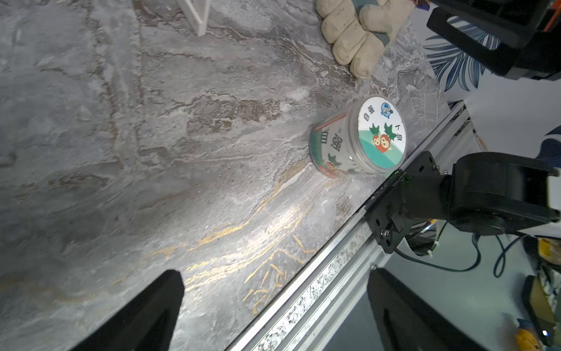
Range to point [419, 231]? Round it. 34cm
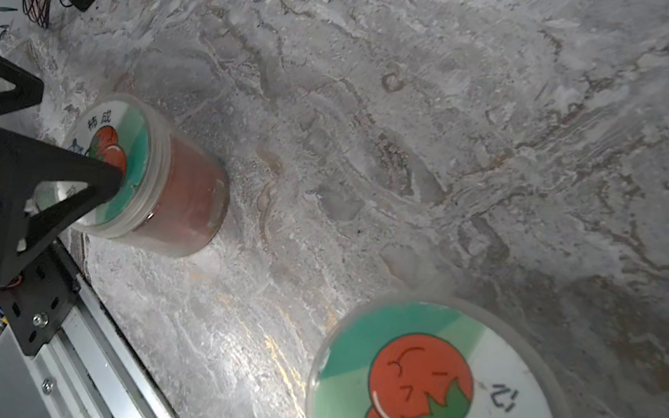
Range to point [224, 89]? Round it. 32cm
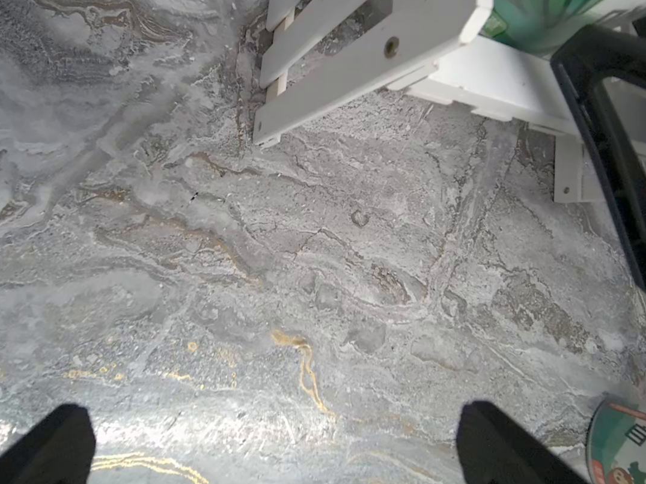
Range to point [630, 11]? Round it. 13cm
